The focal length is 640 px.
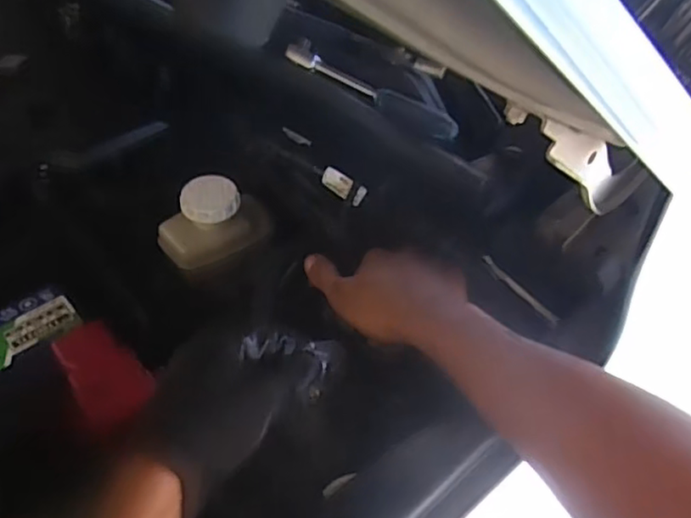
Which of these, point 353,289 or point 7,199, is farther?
point 7,199

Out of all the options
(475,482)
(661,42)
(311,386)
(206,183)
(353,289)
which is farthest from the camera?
(661,42)

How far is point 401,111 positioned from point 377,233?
0.395 ft

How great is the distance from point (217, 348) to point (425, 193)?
0.880ft

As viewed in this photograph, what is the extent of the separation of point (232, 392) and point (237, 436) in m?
0.027

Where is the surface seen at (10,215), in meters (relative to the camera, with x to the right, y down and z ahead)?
(-0.347, -0.045, 0.662)

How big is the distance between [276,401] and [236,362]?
3.5 centimetres

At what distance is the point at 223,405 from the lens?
0.373 meters

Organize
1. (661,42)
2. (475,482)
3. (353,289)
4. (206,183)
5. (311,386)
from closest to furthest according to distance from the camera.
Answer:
1. (475,482)
2. (311,386)
3. (353,289)
4. (206,183)
5. (661,42)

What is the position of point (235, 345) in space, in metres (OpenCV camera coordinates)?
(-0.070, 0.055, 0.406)

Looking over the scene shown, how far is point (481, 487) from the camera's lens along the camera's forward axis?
381 mm

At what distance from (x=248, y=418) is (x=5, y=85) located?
575 mm

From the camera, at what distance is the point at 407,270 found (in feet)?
1.714

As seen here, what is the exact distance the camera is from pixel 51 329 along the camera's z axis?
0.595m

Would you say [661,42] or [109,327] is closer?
[109,327]

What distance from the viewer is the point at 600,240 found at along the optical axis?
1.718ft

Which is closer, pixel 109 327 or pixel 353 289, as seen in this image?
pixel 353 289

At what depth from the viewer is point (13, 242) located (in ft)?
2.127

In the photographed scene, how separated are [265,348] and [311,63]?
0.317 meters

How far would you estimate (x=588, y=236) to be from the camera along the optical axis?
532mm

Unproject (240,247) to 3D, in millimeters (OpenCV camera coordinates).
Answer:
(-106, -12, 647)

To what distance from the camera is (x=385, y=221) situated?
0.626m

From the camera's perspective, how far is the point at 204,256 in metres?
0.634
